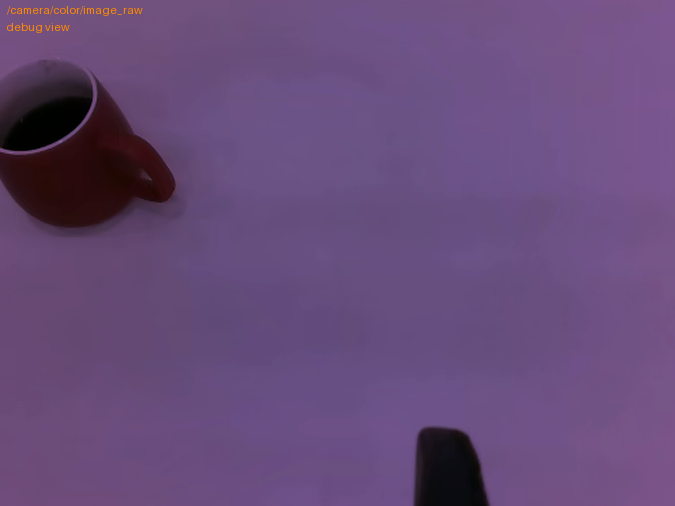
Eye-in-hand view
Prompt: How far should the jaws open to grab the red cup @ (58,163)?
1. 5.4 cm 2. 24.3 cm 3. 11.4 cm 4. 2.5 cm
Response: 3.

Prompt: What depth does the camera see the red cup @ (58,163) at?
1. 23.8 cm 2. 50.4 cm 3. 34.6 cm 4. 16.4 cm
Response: 2.

